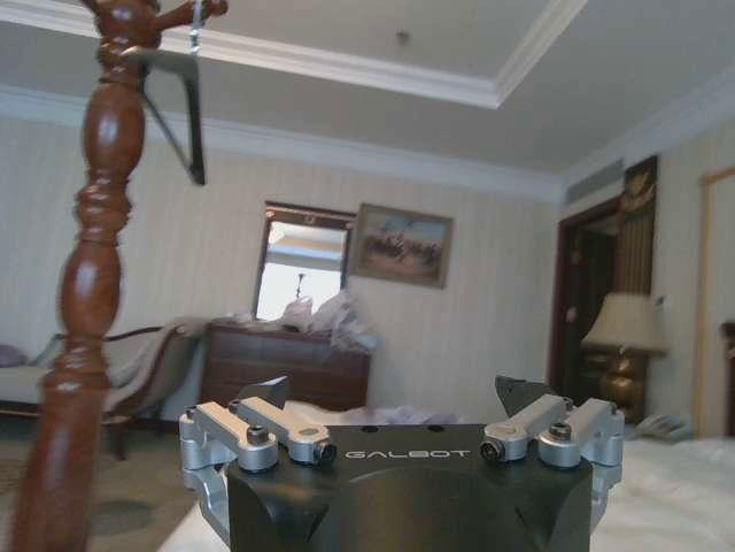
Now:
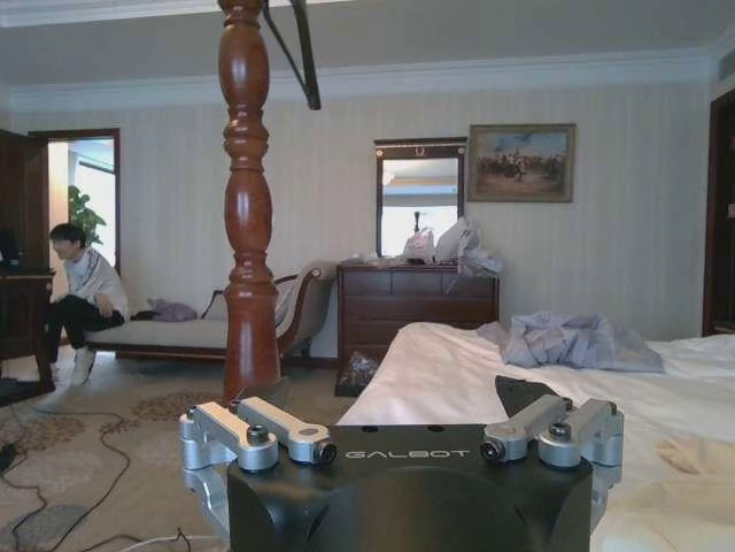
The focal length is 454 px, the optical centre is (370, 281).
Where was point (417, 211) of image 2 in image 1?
[301, 272]
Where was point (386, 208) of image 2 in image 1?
[270, 265]
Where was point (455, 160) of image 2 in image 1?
[343, 233]
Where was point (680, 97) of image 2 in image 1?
[536, 212]
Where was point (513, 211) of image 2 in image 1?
[392, 289]
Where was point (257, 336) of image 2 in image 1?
[75, 439]
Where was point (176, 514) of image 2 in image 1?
out of view
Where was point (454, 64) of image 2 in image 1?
[352, 145]
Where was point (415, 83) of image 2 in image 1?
[313, 154]
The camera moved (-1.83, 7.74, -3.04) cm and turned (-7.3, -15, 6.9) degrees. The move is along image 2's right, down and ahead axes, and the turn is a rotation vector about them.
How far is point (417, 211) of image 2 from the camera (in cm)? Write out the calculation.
Same point in image 1: (301, 272)
Lens distortion: small
Corrected for the turn = (301, 272) rotated by (7.3, 15, -6.9) degrees = (416, 215)
Disparity in y = 215 - 211 = 4 px, too small to triangulate
Estimated depth ~ 367.6 cm
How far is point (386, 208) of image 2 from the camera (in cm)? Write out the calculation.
Same point in image 1: (270, 265)
Lens distortion: small
Corrected for the turn = (270, 265) rotated by (7.3, 15, -6.9) degrees = (385, 212)
Disparity in y = 212 - 208 = 4 px, too small to triangulate
Estimated depth ~ 370.6 cm
